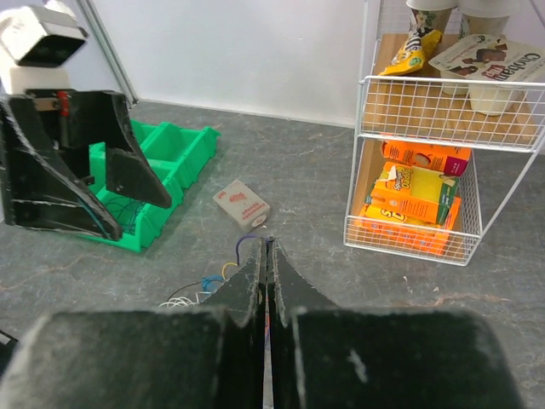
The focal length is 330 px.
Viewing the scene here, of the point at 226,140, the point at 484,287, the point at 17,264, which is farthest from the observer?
the point at 226,140

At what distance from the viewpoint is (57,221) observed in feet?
0.859

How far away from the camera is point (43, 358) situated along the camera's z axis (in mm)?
31

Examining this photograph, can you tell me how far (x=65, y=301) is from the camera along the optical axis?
1.945 feet

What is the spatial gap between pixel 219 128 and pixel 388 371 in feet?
2.969

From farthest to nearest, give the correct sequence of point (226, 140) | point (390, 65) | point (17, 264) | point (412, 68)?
point (226, 140), point (17, 264), point (390, 65), point (412, 68)

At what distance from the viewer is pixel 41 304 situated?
1.955ft

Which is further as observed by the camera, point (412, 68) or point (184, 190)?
point (184, 190)

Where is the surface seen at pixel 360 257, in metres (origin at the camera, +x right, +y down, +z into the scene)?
(0.154, 0.091, 0.574)

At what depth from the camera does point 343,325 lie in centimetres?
3.6

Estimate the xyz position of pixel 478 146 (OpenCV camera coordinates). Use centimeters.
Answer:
(23.5, -6.7, 37.4)

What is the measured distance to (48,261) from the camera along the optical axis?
0.662 meters

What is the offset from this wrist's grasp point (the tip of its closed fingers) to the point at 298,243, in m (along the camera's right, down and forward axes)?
(0.052, 0.052, 0.462)

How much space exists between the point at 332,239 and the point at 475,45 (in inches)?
14.09

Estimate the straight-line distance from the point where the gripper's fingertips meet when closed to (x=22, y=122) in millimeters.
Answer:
203

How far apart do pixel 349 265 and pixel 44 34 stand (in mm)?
497

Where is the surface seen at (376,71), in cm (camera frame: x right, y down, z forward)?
(16.0, -20.2, 50.0)

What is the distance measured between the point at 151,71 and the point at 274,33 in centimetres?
43.6

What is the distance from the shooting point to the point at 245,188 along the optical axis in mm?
685

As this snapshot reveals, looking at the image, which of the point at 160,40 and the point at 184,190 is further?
the point at 160,40

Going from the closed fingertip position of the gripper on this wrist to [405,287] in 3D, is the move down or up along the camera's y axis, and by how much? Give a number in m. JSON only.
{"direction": "down", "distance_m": 0.113}

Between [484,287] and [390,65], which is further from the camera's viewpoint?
[484,287]

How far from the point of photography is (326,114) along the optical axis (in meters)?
0.861

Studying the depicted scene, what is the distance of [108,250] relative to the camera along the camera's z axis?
0.659 meters

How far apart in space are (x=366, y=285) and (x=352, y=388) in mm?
539

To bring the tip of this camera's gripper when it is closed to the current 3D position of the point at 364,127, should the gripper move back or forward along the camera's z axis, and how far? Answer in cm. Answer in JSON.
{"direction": "forward", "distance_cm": 25.9}

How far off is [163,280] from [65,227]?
0.355 metres
